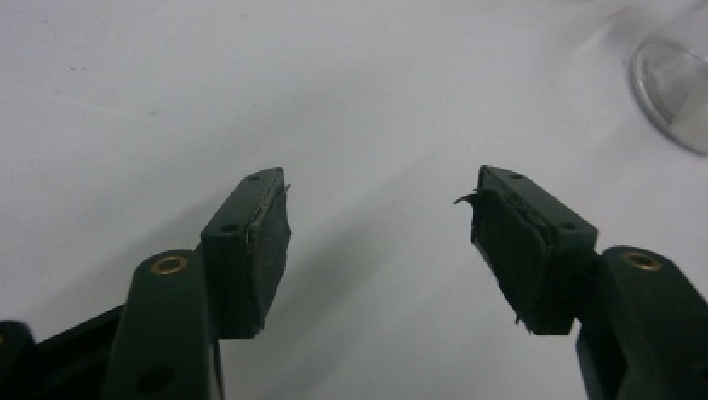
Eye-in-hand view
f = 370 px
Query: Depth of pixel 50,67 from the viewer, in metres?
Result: 0.139 m
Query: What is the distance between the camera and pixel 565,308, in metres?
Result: 0.072 m
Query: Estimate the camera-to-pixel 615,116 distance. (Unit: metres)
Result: 0.192 m
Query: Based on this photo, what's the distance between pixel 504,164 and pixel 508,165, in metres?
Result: 0.002 m
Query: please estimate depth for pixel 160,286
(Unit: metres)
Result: 0.066 m
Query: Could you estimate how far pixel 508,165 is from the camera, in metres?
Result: 0.167 m
